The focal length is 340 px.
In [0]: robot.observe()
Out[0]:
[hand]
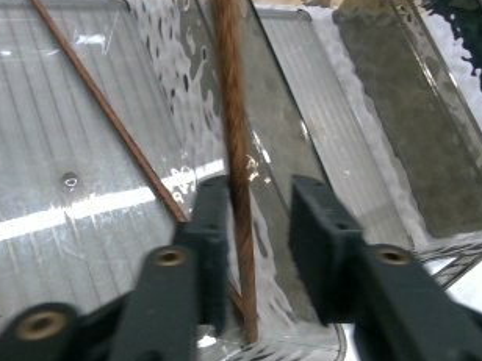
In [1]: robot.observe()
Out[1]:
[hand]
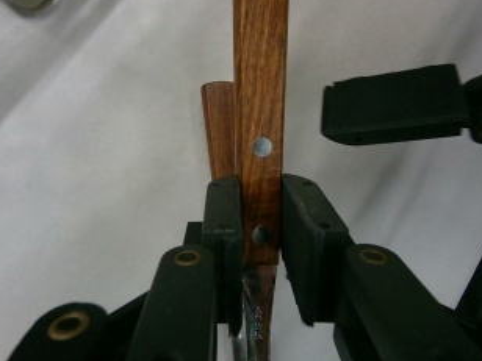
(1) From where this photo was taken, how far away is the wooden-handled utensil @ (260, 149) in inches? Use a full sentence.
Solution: In camera coordinates, the wooden-handled utensil @ (260, 149) has a depth of 3.4 inches.
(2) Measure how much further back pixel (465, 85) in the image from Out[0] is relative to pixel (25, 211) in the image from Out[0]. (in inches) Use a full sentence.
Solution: The additional distance from the camera to pixel (465, 85) in the image from Out[0], beyond pixel (25, 211) in the image from Out[0], is 9.2 inches.
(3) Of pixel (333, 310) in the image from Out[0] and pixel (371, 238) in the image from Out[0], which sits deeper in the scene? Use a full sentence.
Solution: Between pixel (333, 310) in the image from Out[0] and pixel (371, 238) in the image from Out[0], the one lying at greater depth is pixel (371, 238) in the image from Out[0].
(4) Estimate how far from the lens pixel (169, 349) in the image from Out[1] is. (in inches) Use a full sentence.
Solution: Measured from the camera, pixel (169, 349) in the image from Out[1] is 1.8 inches away.
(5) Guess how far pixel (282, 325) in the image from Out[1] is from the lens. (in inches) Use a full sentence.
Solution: Along the camera's viewing axis, pixel (282, 325) in the image from Out[1] is 5.7 inches out.
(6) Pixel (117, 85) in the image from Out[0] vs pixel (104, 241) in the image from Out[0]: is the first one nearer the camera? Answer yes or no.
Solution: no
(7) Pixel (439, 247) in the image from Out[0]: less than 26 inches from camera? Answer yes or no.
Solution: yes
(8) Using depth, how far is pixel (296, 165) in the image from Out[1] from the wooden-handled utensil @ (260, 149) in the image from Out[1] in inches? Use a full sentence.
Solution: From pixel (296, 165) in the image from Out[1] to the wooden-handled utensil @ (260, 149) in the image from Out[1] it is 2.9 inches.
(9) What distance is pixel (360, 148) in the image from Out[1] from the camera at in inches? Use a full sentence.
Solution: The depth of pixel (360, 148) in the image from Out[1] is 6.4 inches.
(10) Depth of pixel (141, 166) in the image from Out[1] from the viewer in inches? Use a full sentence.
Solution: Relative to the camera, pixel (141, 166) in the image from Out[1] sits at a depth of 5.9 inches.
